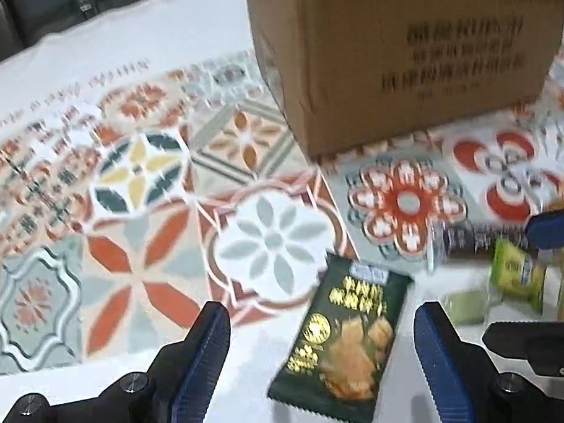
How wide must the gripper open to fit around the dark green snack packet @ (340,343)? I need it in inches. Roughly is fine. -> Roughly 2in.
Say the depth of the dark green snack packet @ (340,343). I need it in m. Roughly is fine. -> It's about 0.18m away.
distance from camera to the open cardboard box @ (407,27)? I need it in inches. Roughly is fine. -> Close to 8in.
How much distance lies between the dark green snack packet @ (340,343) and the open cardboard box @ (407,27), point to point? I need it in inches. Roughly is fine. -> approx 7in
